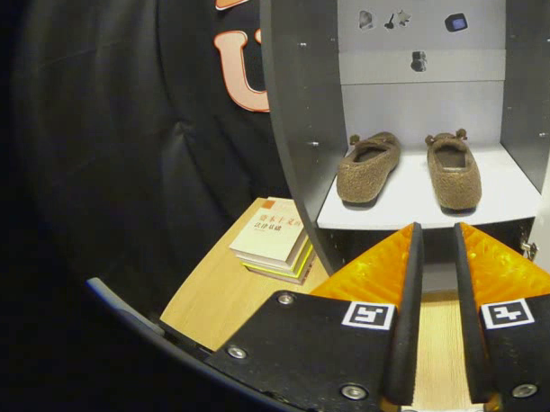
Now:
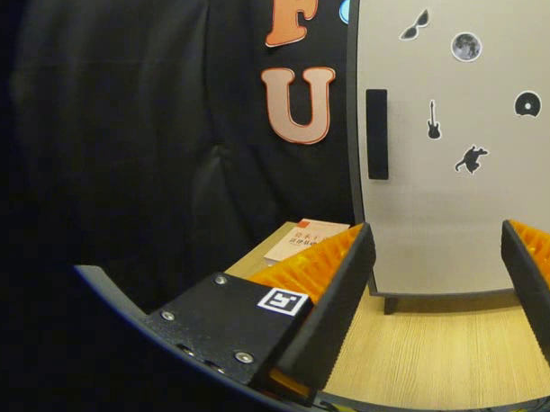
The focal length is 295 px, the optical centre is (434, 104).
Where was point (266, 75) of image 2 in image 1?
[219, 40]
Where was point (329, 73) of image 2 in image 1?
hidden
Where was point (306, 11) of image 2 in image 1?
out of view
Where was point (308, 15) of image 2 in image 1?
out of view
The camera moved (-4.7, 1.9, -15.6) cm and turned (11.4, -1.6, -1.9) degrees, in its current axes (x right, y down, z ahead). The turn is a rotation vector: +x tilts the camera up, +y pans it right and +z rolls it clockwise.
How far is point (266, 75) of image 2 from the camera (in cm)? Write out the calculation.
In image 1: (219, 40)
Lens distortion: too large to triangulate
Depth by eye ~ 93.7 cm
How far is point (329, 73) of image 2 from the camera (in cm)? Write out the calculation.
In image 1: hidden, so can't triangulate
Depth by eye ~ 92.6 cm
